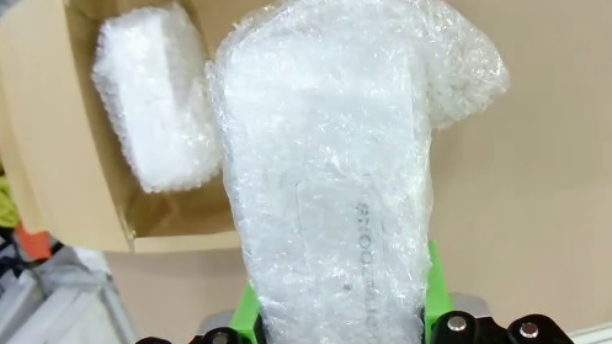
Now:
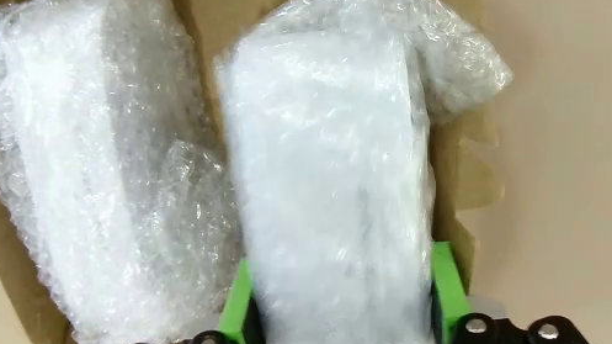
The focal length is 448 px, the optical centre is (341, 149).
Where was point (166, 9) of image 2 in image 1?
[186, 18]
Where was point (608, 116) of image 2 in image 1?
hidden
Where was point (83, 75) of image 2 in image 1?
[154, 45]
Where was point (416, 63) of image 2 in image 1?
moved
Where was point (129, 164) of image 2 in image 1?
[175, 84]
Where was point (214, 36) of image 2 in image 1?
[211, 31]
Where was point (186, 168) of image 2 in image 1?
[201, 89]
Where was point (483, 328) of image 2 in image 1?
on the gripper
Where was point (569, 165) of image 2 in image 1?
hidden
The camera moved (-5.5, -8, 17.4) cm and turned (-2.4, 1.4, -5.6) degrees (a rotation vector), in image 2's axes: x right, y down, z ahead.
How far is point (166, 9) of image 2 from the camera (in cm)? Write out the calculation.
Match in image 1: (186, 18)
Lens distortion: too large to triangulate
Depth ≈ 16.3 cm
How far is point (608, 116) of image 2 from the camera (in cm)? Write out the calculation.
Match in image 1: hidden, so can't triangulate
Depth ≈ 19.5 cm
